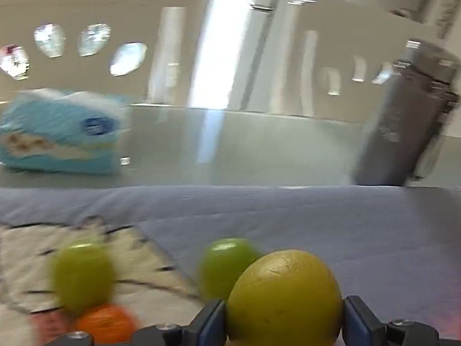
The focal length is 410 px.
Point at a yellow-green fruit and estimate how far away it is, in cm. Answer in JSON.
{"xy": [285, 311], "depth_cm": 12.7}
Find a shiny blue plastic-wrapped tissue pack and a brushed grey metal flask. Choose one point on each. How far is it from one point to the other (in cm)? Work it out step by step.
Shiny blue plastic-wrapped tissue pack: pixel (63, 131), depth ≈ 34.4 cm
Brushed grey metal flask: pixel (413, 111), depth ≈ 42.7 cm
Gap across the image ≈ 35.4 cm
Depth gap = 42.7 − 34.4 = 8.3 cm
Straight-line distance = √(gap across the image² + depth gap²) = √(35.4² + 8.3²) = 36.4 cm
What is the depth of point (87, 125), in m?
0.354
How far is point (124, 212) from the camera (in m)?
0.314
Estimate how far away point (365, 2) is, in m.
1.059
